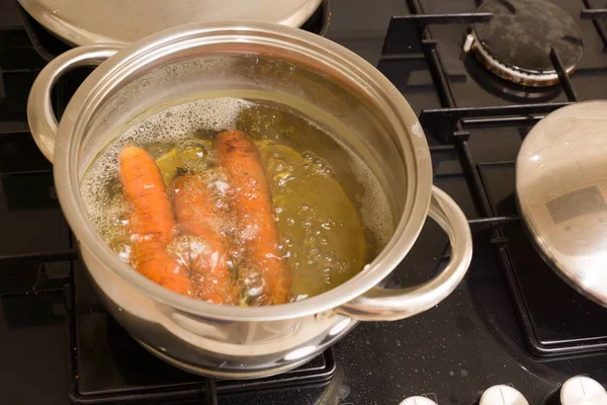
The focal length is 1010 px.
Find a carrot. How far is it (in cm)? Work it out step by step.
Location: (255, 212)
Endpoints: (231, 131), (281, 301)
Size in pixels = √((281 − 231)² + (301 − 131)²) = 177 px
True size ≈ 11.1 cm
Depth = focal length × true size / size in pixels = 1010 × 11.1 / 177 = 63.3 cm
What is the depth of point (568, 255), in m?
0.655
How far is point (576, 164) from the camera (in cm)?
69.5
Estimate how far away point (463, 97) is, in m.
0.760
